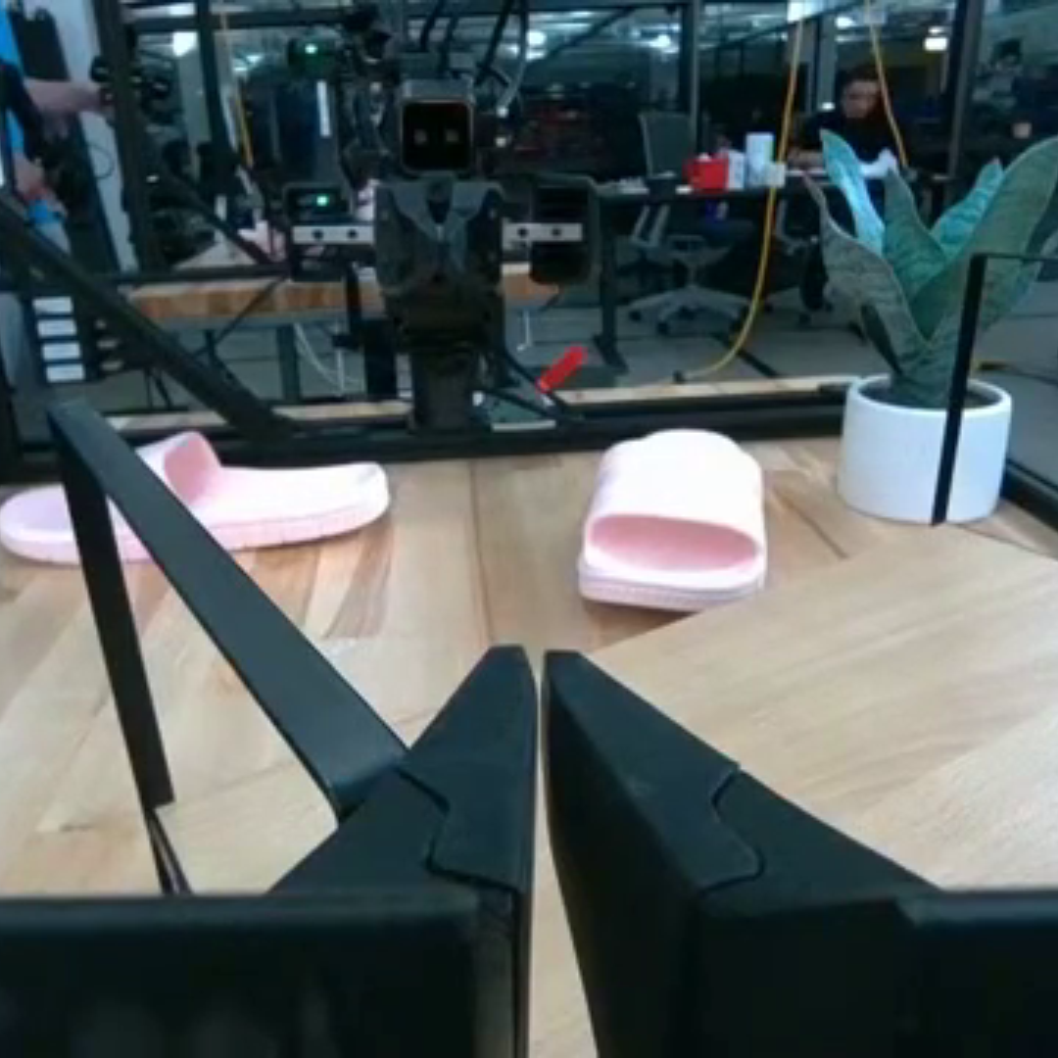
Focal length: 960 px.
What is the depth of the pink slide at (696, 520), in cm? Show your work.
Real span ≈ 9.5 cm
Edges: (586, 520), (762, 520)
Span in pixels = 762 - 586 = 176 px
Distance from the camera = focal length · real span / span in pixels = 960 · 9.5 / 176 = 51.8 cm
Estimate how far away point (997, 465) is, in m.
0.598
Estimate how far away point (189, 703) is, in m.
0.450
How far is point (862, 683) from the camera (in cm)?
35.6
